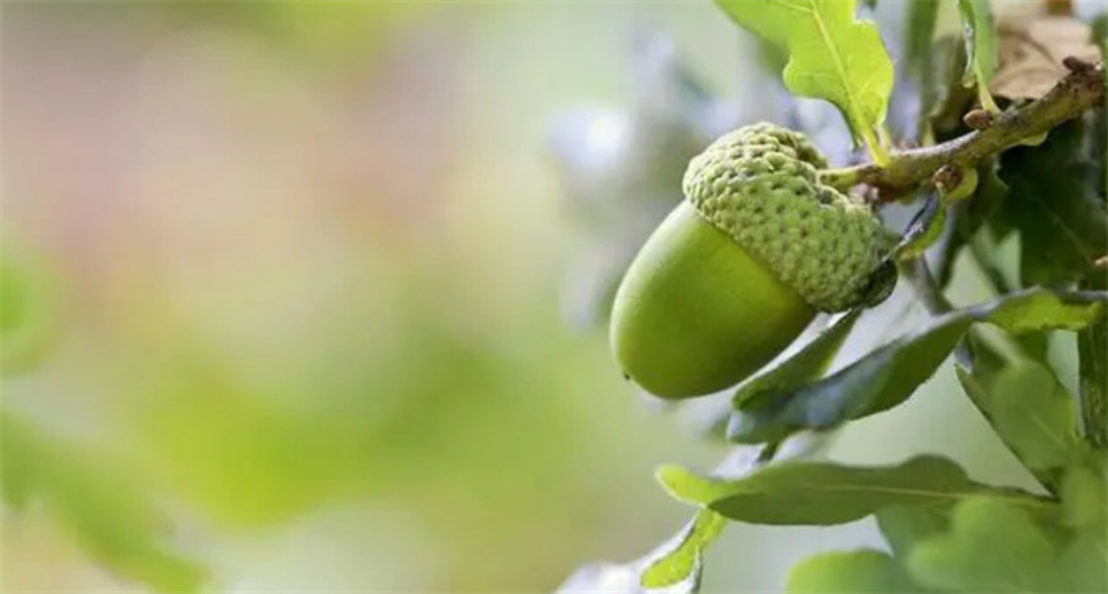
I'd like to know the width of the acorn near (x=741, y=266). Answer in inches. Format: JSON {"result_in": 0.7}
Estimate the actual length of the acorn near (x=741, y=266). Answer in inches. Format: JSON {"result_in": 1.1}
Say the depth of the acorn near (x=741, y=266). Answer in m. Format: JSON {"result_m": 0.207}
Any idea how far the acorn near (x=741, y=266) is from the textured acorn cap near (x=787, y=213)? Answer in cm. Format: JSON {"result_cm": 0.7}
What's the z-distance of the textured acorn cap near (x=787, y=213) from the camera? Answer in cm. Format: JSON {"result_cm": 20.6}
